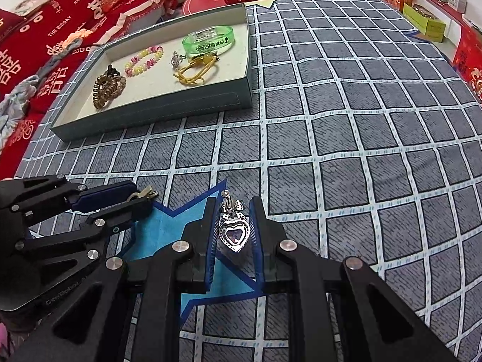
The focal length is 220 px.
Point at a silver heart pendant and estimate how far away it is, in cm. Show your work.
Location: (233, 231)
Opposite edges: (223, 221), (246, 243)
Size in pixels = √((246 − 223)² + (243 − 221)²) = 32 px
Physical size ≈ 1.8 cm
Distance = focal length × physical size ÷ size in pixels = 220 × 1.8 ÷ 32 = 12.4 cm
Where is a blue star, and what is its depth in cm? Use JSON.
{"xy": [162, 228], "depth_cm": 15.5}
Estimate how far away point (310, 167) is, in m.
0.15
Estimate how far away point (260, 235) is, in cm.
8.6
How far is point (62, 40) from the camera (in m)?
1.17
